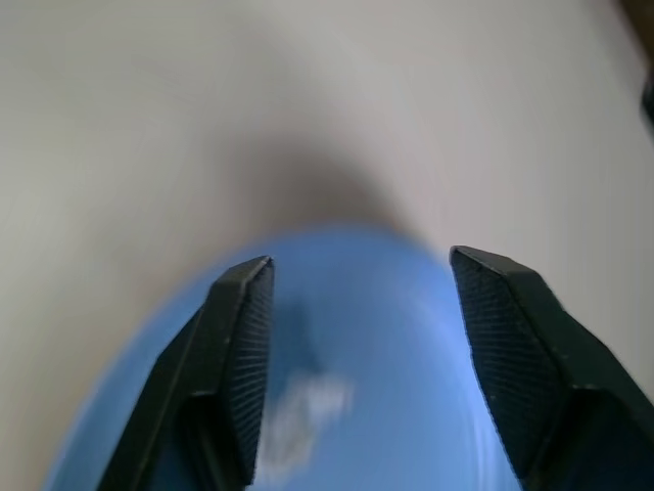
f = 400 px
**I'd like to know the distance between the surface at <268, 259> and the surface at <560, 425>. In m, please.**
0.066 m or so.

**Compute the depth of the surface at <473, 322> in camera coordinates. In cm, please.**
9.1 cm, roughly.

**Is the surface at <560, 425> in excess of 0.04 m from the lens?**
Yes

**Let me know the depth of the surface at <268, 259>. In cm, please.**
It's roughly 9.7 cm from the lens.

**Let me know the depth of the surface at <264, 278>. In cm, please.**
Roughly 8.9 cm.

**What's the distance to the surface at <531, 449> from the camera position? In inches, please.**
It's roughly 2.6 in from the lens.

